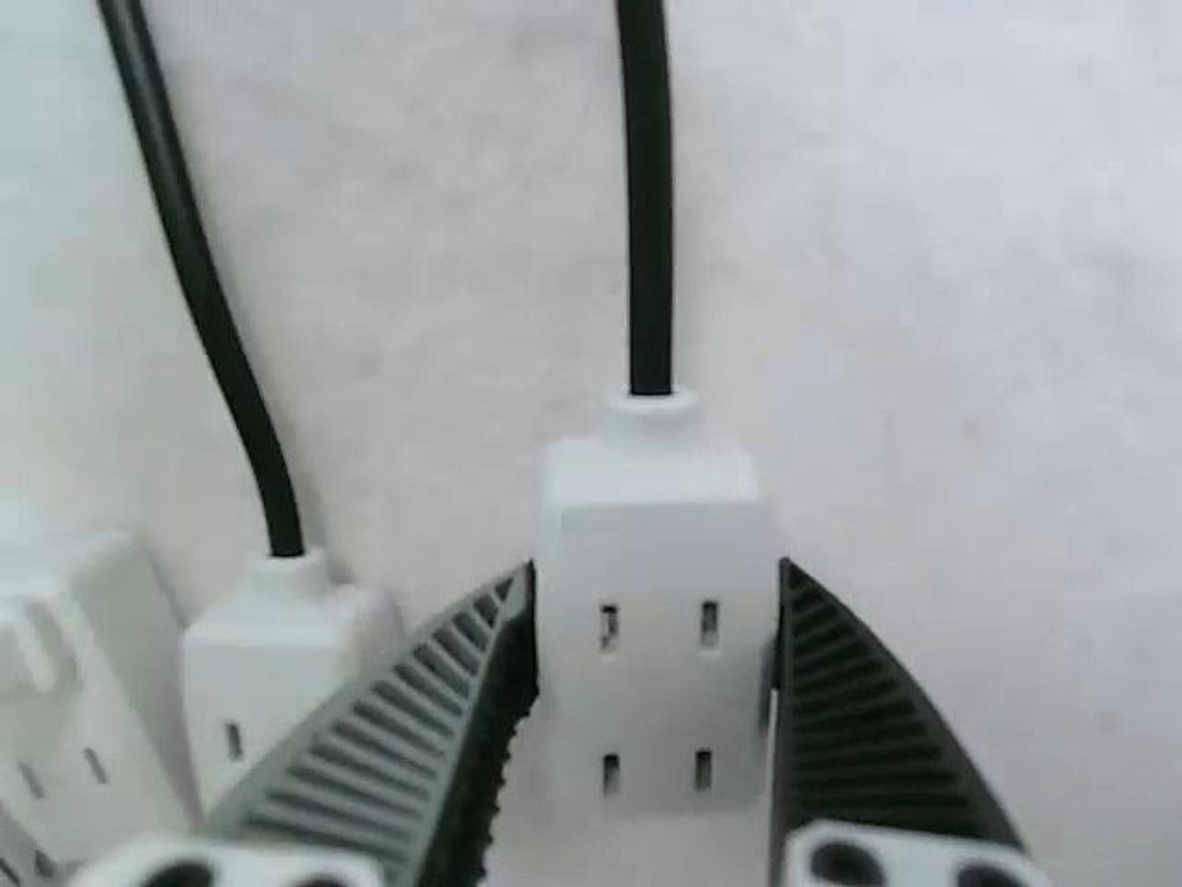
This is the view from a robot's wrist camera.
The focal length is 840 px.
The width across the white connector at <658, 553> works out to 3.1 cm.
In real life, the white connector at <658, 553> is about 5.8 cm long.
